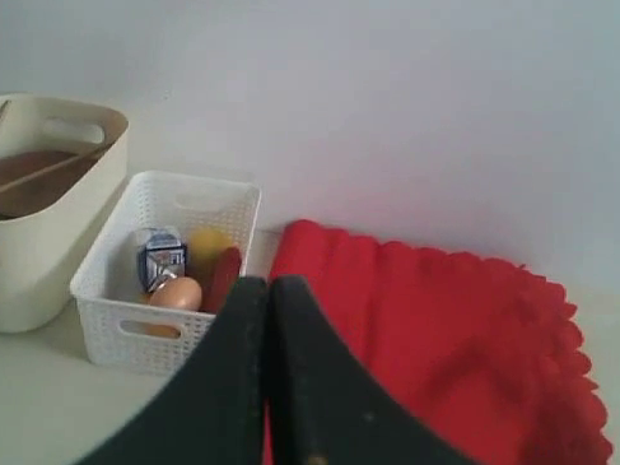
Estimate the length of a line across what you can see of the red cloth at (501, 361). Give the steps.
Physical size ≈ 34.7 cm
Edges: (332, 229), (611, 447)
Apparent size = √((611 - 332)² + (447 - 229)²) = 354 px
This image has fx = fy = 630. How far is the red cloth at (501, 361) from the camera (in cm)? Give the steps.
Distance = focal length · physical size / apparent size = 630 · 34.7 / 354 = 61.8 cm
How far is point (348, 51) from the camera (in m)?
0.643
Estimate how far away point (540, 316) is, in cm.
64.9
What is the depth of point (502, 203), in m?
0.700
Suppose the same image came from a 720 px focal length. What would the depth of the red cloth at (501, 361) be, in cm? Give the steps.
Distance = focal length · physical size / apparent size = 720 · 34.7 / 354 = 70.6 cm
